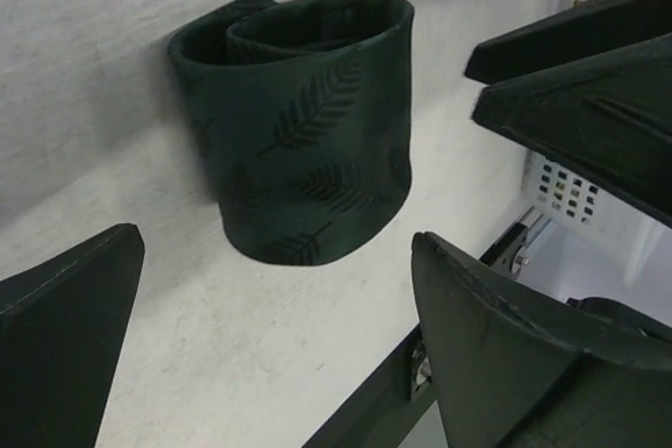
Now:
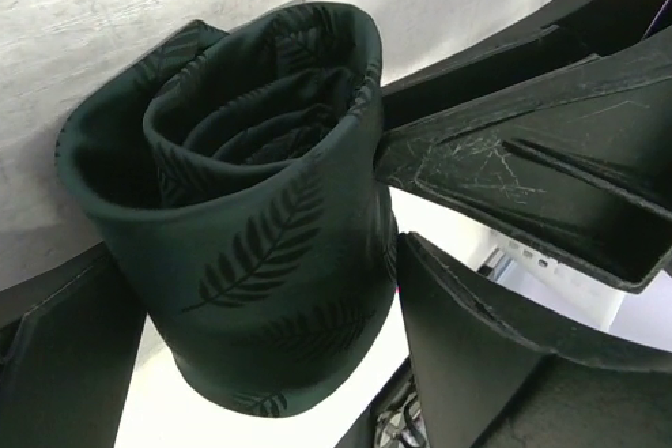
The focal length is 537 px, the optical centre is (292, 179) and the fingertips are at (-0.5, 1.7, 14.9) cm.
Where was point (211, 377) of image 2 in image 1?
[261, 224]
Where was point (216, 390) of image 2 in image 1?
[263, 239]
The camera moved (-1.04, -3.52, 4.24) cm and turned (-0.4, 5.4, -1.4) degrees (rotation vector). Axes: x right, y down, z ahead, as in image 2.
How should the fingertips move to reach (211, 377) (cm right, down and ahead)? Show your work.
In image 1: (261, 224)
Lens distortion: small
Without the rotation = (261, 224) rotated by (0.4, -5.4, 1.4) degrees = (209, 219)
Shift in y = 219 - 377 = -158 px
Pixels from centre = 219 - 179 = 40 px
Depth = (focal length * move down - pixels from centre * move ahead) / shift = (537 * (-3.52) - 40 * 4.24) / (-158) = (-1890.24 - 169.6) / (-158) = -2059.84 / (-158) = 13.0 cm
Right of the camera = (x - centre x) * depth / focal length = (211 - 292) * 13.0 / 537 = -2.0 cm
Down from the camera = (y - centre y) * depth / focal length = (377 - 179) * 13.0 / 537 = 4.8 cm
From the fingertips = (right, down, depth) - fingertips = (-2.0, 4.8, 13.0) - (-0.5, 1.7, 14.9) = (-1.5, 3.1, -1.9) cm
Between the fingers? maybe
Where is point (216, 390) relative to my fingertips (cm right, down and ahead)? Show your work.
In image 1: (263, 239)
Lens distortion: small
Without the rotation = (263, 239) rotated by (0.4, -5.4, 1.4) degrees = (210, 234)
Shift in y = 234 - 390 = -156 px
Pixels from centre = 234 - 179 = 55 px
Depth = (focal length * move down - pixels from centre * move ahead) / shift = (537 * (-3.52) - 55 * 4.24) / (-156) = (-1890.24 - 233.2) / (-156) = -2123.44 / (-156) = 13.6 cm
Right of the camera = (x - centre x) * depth / focal length = (216 - 292) * 13.6 / 537 = -1.9 cm
Down from the camera = (y - centre y) * depth / focal length = (390 - 179) * 13.6 / 537 = 5.3 cm
From the fingertips = (right, down, depth) - fingertips = (-1.9, 5.3, 13.6) - (-0.5, 1.7, 14.9) = (-1.4, 3.6, -1.3) cm
Between the fingers? maybe
